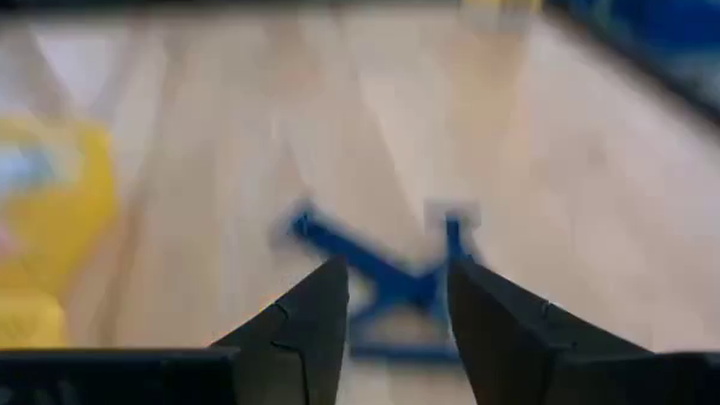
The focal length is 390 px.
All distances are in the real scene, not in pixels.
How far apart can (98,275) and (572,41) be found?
589 millimetres

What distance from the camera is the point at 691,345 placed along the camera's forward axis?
0.216m

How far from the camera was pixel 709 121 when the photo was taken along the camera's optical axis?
1.230 ft

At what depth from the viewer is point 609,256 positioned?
26.2 centimetres

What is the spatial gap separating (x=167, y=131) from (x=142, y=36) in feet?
0.788

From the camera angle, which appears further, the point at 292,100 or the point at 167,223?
the point at 292,100

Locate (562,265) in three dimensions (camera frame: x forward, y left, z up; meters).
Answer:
(0.255, -0.133, -0.042)

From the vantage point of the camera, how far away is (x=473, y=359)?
8.6 centimetres

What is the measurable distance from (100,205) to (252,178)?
10.5 centimetres

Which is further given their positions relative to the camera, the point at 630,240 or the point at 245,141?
the point at 245,141

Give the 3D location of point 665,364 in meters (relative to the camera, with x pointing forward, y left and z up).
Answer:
(0.039, -0.030, -0.016)

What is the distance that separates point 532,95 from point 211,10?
1.541 ft

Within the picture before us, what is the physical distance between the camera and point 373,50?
0.490 meters

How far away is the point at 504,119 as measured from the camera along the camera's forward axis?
0.380 metres

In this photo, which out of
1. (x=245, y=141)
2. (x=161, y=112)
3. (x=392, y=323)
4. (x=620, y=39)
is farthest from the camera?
(x=620, y=39)

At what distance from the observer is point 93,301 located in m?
0.228

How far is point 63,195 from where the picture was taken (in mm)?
207

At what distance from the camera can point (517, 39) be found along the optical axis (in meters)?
0.524

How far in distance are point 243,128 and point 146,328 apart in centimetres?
20.0

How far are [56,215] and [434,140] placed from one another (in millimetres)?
280

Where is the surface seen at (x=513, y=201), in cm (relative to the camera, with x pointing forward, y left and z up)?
(29.7, -11.7, 0.0)

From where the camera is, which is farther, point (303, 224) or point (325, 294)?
point (303, 224)

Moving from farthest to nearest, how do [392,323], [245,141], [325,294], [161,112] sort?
[161,112], [245,141], [392,323], [325,294]
